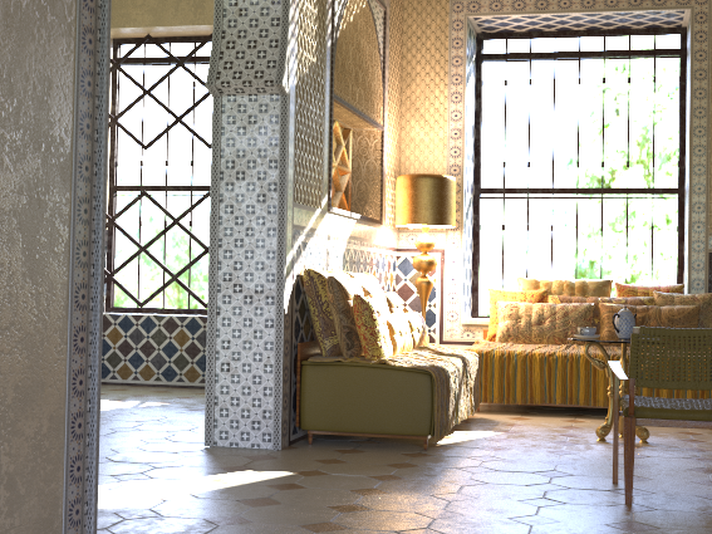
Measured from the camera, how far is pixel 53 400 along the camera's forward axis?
5901 millimetres

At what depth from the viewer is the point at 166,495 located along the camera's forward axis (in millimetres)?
7570

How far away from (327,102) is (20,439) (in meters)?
6.15

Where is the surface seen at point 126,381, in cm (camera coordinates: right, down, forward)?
(-317, 158, 1543)

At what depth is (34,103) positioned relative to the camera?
566cm

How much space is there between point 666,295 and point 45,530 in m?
9.25

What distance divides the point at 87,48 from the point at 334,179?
6446 millimetres

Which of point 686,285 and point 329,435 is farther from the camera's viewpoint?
point 686,285

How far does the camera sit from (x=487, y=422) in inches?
471

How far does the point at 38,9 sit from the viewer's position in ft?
18.6

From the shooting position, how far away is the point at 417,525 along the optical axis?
22.1ft

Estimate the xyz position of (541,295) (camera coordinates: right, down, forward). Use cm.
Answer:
(229, 36, 1368)

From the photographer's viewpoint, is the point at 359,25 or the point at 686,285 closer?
the point at 359,25

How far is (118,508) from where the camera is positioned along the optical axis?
714 centimetres

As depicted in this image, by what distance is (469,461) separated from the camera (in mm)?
9250

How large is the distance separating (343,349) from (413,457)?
49.8 inches

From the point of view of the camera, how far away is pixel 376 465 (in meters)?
9.00

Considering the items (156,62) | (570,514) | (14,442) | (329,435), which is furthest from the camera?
(156,62)

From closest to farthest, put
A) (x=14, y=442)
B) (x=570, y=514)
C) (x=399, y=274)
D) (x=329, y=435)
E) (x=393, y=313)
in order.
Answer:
(x=14, y=442) → (x=570, y=514) → (x=329, y=435) → (x=393, y=313) → (x=399, y=274)

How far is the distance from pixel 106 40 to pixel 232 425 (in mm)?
4361

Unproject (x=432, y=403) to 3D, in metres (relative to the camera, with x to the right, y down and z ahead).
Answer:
(0.67, 1.20, 9.74)

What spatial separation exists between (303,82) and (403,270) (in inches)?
188

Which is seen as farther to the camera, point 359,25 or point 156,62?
point 156,62
